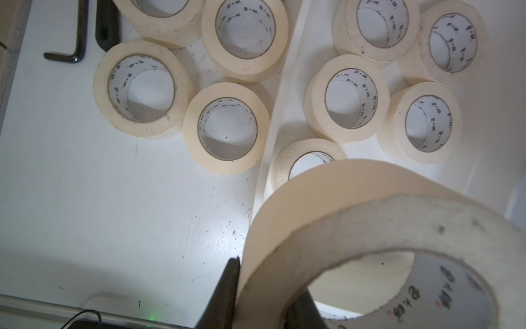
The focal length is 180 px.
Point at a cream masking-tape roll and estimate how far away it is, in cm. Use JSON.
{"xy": [143, 87], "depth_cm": 26.8}
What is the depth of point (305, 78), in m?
0.290
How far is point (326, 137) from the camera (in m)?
0.273
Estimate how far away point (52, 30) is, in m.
0.253
